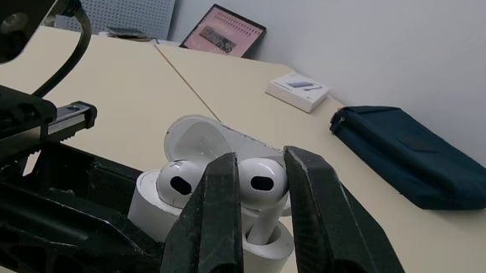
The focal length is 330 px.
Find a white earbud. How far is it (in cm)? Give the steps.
Pixel: (262, 177)
Edges: (261, 158), (268, 241)
Size in pixels = √((268 − 261)² + (241 − 158)²) = 83 px
Real size ≈ 2.5 cm
Distance from the camera = focal length × real size ÷ size in pixels = 330 × 2.5 ÷ 83 = 9.9 cm
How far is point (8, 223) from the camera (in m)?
0.09
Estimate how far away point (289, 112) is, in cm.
61.7
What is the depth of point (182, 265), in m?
0.06
